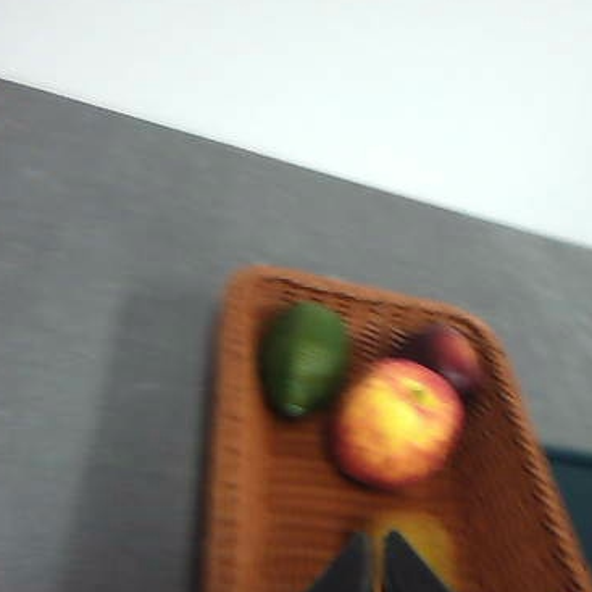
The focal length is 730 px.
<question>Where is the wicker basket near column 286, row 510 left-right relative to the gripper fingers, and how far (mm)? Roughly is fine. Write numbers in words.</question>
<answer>left: fifty-two millimetres</answer>
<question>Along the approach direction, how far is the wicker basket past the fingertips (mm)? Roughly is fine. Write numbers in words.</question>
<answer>two hundred fifty millimetres</answer>
